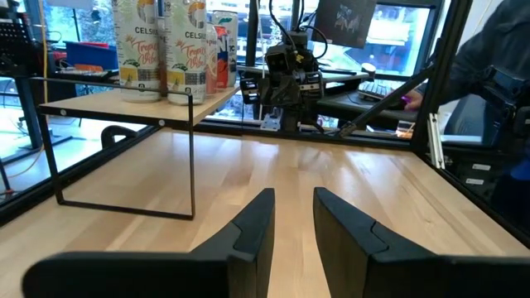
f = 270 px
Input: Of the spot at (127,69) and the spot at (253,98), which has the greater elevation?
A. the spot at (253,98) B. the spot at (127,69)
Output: B.
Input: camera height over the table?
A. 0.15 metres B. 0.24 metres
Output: B.
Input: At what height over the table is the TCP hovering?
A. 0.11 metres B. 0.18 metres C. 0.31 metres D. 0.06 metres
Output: B.
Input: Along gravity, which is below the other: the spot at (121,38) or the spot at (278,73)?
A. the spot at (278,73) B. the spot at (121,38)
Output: A.
